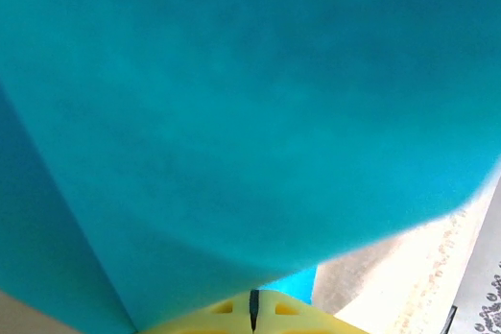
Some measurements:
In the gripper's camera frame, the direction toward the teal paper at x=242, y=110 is up.
